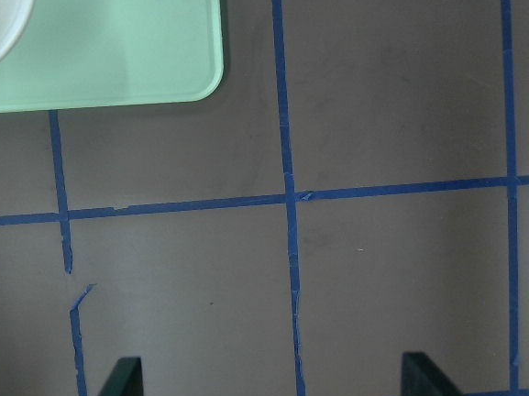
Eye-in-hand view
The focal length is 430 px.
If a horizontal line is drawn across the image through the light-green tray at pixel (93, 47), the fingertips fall below it.
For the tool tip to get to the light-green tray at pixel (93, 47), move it 16.3 cm left, 19.7 cm up and 30.0 cm forward.
